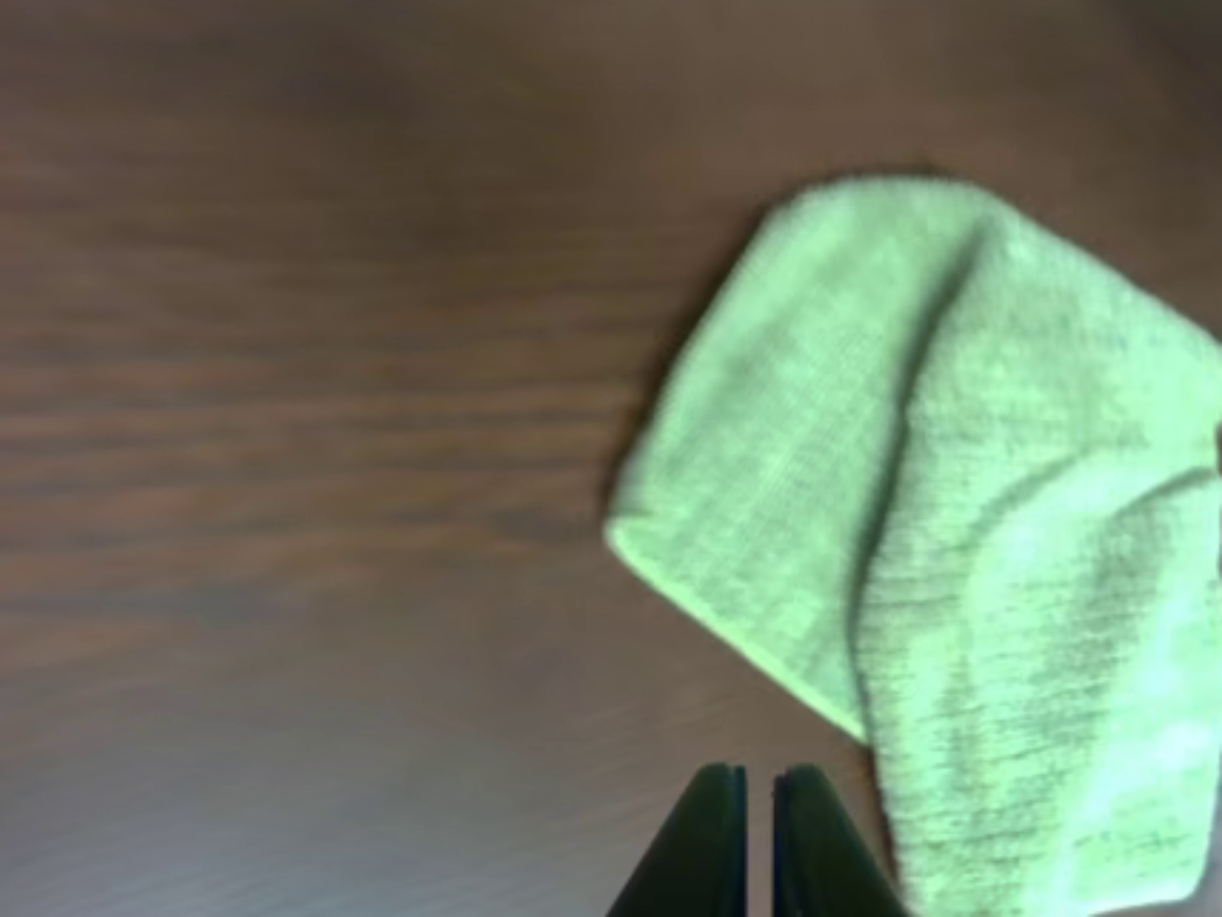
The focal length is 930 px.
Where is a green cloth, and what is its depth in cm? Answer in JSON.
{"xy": [920, 501], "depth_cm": 29.7}
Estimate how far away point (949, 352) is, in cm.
30.9
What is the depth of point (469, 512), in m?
0.264
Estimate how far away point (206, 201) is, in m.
0.246
